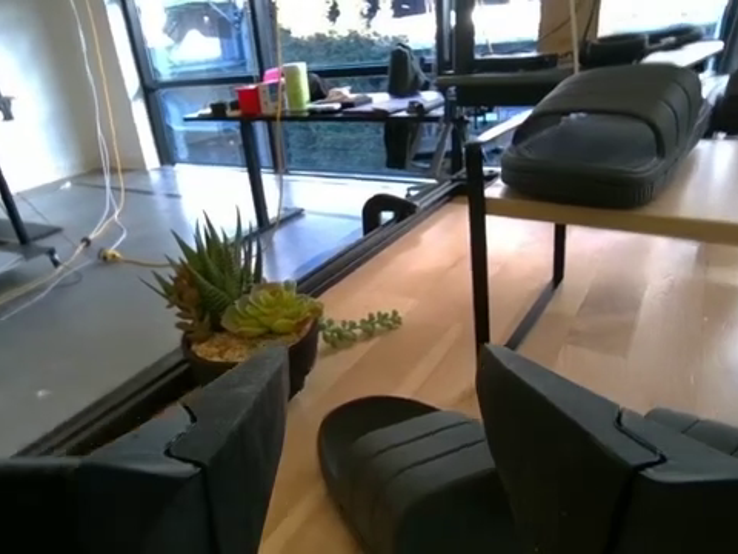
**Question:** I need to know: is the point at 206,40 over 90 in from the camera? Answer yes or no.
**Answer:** yes

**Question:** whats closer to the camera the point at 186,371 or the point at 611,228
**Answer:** The point at 611,228.

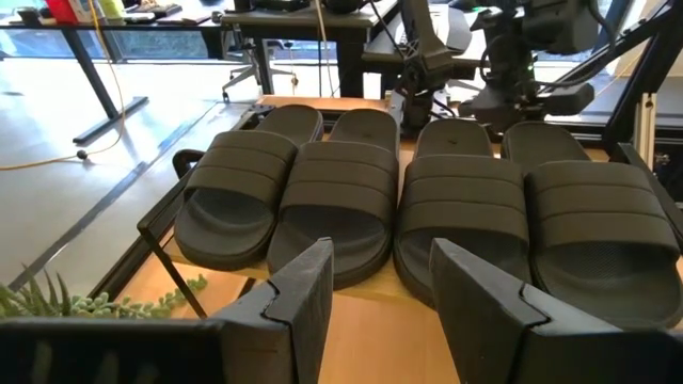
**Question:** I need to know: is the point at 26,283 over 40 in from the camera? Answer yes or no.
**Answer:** yes

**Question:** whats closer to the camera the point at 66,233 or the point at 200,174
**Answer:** The point at 200,174.

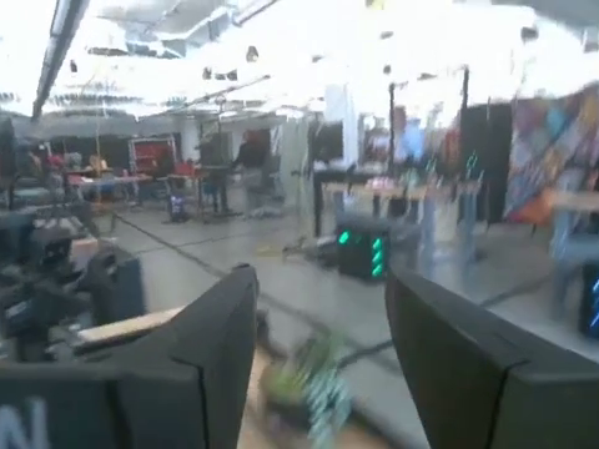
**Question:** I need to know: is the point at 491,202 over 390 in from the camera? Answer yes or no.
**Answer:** no

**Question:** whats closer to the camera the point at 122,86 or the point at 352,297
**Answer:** The point at 352,297.

